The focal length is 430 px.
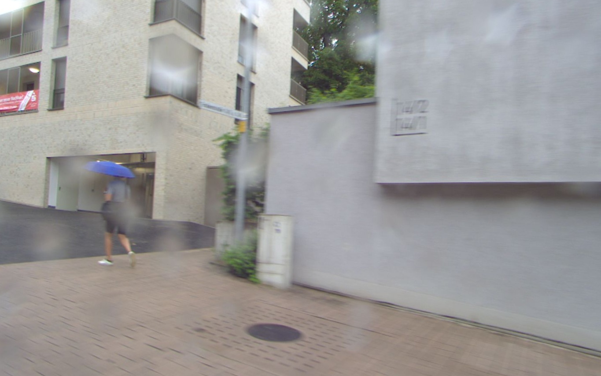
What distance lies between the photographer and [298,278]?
7740mm

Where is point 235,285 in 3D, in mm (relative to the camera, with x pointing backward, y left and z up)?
(-7139, 1094, -1568)

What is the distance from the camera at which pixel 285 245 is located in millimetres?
7305

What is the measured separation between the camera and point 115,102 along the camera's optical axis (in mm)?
18433

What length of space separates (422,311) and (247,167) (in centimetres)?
413

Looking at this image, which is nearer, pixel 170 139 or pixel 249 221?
pixel 249 221

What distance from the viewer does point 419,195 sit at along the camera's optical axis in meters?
6.91

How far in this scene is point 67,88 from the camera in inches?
783

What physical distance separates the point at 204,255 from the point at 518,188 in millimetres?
6581

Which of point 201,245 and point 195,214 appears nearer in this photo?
point 201,245

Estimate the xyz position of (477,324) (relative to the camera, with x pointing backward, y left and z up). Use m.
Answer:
(-6.25, -2.55, -1.89)

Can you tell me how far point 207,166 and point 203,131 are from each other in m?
1.47

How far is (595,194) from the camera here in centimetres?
586

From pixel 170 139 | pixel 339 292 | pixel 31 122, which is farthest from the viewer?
pixel 31 122

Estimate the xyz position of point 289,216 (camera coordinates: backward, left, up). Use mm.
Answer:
(-7440, 197, -480)

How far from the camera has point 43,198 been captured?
19980 millimetres

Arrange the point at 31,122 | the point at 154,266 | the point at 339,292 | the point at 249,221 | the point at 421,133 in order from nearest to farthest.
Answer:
the point at 421,133
the point at 339,292
the point at 154,266
the point at 249,221
the point at 31,122

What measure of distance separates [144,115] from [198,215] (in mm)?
4517

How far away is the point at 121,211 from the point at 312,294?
11.6ft

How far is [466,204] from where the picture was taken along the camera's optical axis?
657 centimetres

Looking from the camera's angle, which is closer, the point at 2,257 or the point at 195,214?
the point at 2,257

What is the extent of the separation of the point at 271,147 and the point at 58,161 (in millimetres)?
16650

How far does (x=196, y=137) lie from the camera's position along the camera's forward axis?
18.5 meters
